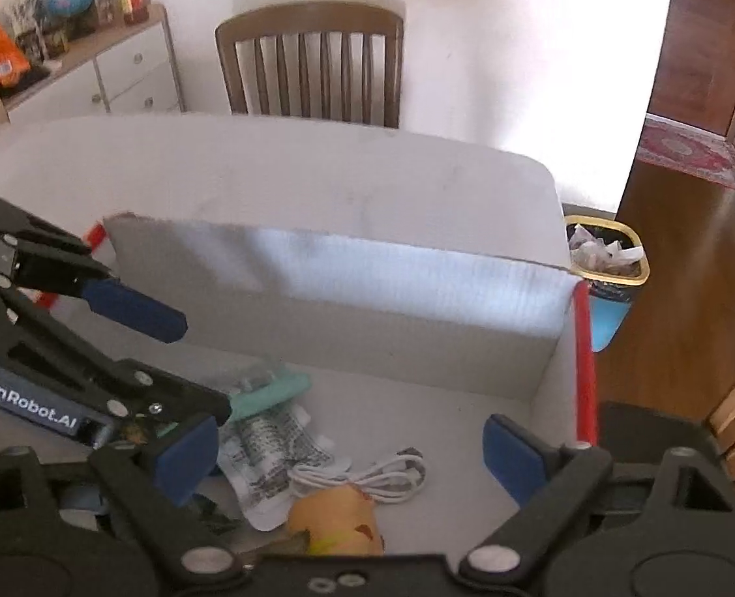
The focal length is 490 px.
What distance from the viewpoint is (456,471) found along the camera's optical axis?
26.2 cm

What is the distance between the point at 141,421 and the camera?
13.7cm

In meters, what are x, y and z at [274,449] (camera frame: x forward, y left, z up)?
(0.258, 0.051, -0.084)

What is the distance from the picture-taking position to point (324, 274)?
0.846ft

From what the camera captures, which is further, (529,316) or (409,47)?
(409,47)

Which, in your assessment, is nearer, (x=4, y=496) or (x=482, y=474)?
(x=4, y=496)

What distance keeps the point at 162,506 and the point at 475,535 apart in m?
0.214

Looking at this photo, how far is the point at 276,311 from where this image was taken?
11.35 inches

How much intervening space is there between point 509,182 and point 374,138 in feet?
0.547

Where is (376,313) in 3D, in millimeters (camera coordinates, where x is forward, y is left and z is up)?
(269, -5, -8)

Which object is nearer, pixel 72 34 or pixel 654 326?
pixel 72 34

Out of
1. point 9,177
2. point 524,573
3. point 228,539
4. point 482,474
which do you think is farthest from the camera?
point 9,177

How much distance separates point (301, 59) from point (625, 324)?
1.202m

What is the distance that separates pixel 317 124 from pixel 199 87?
94.7 cm

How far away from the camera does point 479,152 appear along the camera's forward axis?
0.516 meters

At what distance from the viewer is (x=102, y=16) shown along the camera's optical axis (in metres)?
1.116

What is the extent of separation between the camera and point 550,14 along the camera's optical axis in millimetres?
914

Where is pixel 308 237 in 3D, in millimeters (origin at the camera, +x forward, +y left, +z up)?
(244, 30, 31)

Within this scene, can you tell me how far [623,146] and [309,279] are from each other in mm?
1136

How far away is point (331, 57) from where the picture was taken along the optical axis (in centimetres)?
110.5

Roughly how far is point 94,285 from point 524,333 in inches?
8.53

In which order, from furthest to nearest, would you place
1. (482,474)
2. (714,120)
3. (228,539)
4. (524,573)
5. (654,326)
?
(714,120)
(654,326)
(482,474)
(228,539)
(524,573)

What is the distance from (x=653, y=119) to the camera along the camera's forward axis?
2317 mm
